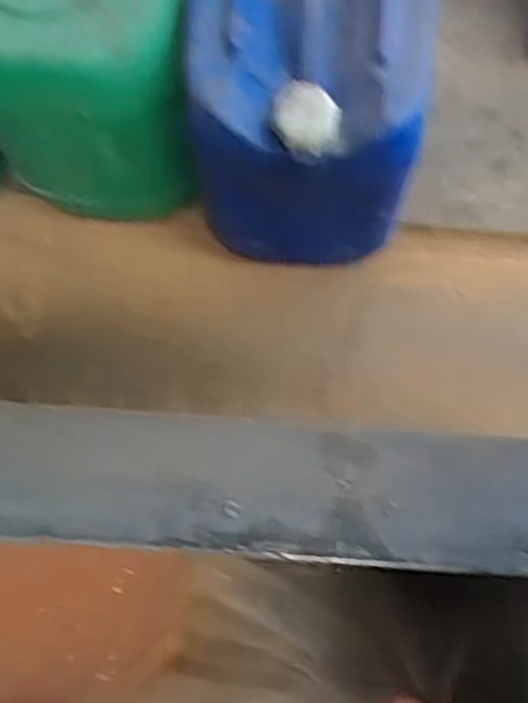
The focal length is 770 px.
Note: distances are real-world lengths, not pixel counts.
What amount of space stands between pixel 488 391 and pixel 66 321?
2.273ft

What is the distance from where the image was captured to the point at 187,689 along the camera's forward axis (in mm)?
599

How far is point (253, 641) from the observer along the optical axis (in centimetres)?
62.6

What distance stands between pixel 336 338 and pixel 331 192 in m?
0.35

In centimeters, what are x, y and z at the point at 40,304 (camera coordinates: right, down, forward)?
(-35.4, -7.1, 124.5)

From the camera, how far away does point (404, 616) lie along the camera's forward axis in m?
0.57

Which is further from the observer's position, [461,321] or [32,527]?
[461,321]

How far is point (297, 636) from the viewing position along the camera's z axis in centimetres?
59.8

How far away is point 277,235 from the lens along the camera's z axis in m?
1.08

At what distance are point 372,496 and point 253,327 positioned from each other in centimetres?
83.1

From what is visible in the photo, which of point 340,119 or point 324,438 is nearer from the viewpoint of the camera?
point 324,438

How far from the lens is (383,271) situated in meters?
1.22

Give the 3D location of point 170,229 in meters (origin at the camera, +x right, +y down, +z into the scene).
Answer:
(-0.143, -0.184, 1.205)

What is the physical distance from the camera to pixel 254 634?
0.63m

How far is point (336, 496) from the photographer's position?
407 mm

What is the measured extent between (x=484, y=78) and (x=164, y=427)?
4.426ft

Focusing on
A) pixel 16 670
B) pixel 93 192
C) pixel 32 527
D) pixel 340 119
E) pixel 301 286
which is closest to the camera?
pixel 32 527

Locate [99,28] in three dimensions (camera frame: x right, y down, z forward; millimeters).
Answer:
(-166, -328, 827)

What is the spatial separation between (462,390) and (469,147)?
38.2cm

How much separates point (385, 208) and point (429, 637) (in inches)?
22.34

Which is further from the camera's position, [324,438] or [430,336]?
[430,336]

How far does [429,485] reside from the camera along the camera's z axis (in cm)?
40.8

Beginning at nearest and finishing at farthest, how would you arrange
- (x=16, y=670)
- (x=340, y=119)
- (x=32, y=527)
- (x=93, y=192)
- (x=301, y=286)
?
(x=32, y=527) → (x=16, y=670) → (x=340, y=119) → (x=93, y=192) → (x=301, y=286)
